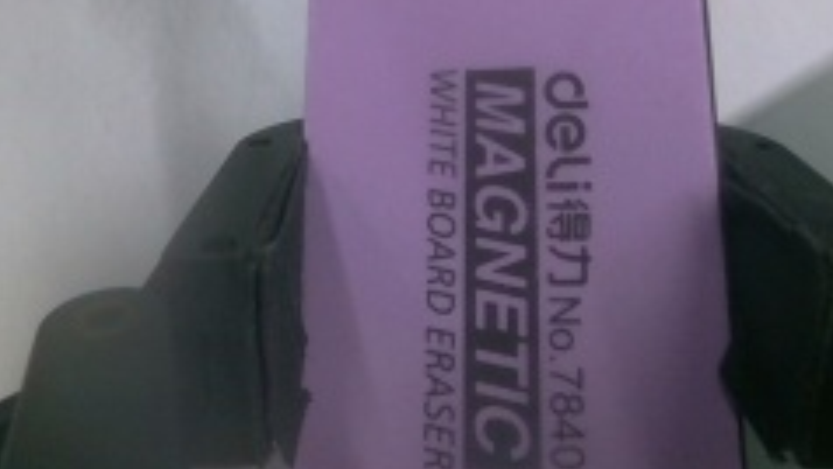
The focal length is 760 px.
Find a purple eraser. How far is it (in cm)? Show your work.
Position in the image: (523, 428)
Edges: (309, 192), (715, 192)
Size in pixels = 715 - 309 = 406 px
Actual size ~ 4.3 cm
Depth = focal length * actual size / size in pixels = 760 * 4.3 / 406 = 8.0 cm
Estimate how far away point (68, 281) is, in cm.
12.5
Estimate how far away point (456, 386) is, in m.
0.076
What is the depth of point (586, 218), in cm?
7.8
